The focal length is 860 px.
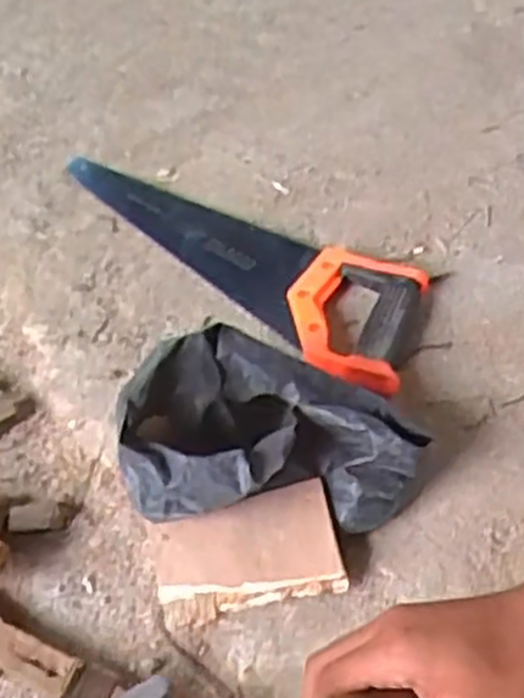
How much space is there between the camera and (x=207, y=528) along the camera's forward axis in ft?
1.992

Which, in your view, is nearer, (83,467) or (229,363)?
(229,363)

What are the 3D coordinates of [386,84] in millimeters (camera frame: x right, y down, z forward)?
(133, -272, 950)

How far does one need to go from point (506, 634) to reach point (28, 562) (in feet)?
1.293

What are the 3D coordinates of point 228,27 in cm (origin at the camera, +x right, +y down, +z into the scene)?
(-3.5, -36.5, 107.6)

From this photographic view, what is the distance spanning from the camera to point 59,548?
64.8 centimetres

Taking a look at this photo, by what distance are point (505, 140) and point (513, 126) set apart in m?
0.024

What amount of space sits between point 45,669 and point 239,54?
2.374 feet

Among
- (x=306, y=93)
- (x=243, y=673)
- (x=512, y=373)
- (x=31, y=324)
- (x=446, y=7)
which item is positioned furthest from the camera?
(x=446, y=7)

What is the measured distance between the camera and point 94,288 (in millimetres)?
811

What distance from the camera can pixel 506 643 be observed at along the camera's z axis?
0.368 m

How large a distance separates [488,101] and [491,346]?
0.329 m

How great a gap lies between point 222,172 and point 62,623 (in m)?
0.488

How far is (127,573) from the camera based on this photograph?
0.626 meters

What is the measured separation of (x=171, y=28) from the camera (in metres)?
1.056

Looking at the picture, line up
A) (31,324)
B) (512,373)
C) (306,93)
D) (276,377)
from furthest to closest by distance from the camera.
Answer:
(306,93) → (31,324) → (512,373) → (276,377)

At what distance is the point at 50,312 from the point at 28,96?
34.3 cm

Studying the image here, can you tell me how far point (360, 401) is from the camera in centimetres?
60.4

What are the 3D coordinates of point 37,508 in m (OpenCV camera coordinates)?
(-0.172, 0.124, 0.661)

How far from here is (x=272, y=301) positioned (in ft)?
2.486

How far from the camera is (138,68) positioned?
1019mm

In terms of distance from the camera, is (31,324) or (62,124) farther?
(62,124)

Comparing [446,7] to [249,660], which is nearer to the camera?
[249,660]
